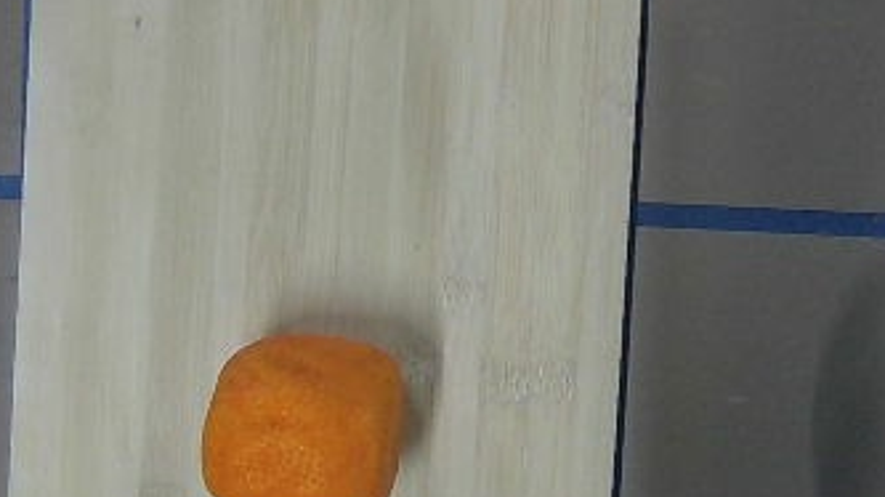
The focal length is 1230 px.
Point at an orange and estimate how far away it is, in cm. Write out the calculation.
Position in the image: (306, 407)
Edges: (208, 416), (400, 445)
Apparent span = sqrt((400 - 208)^2 + (445 - 416)^2) = 194 px
True span: about 6.9 cm
Distance = focal length * true span / apparent span = 1230 * 6.9 / 194 = 43.7 cm
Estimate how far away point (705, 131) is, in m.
0.499
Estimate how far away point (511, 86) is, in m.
0.490
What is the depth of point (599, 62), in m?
0.489
